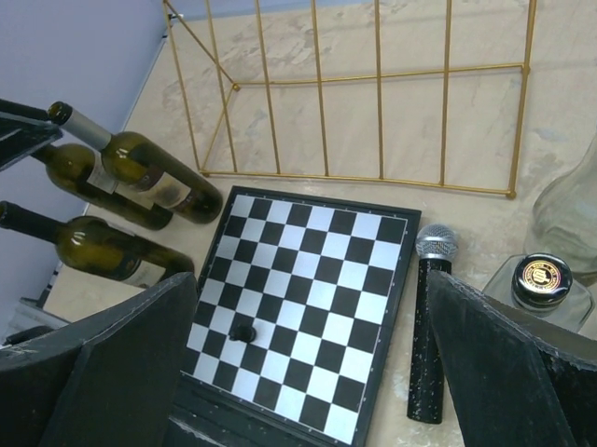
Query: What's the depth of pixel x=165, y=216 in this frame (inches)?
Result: 28.9 inches from the camera.
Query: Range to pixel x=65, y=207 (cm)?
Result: Pixel x=65, y=207 sits about 87.8 centimetres away.
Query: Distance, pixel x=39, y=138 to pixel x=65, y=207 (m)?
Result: About 0.514 metres, straight-line.
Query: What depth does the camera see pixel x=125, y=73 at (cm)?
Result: Close to 95.4 centimetres.
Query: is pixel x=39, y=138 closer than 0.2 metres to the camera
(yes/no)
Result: No.
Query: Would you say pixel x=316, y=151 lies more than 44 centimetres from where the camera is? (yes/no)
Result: Yes.
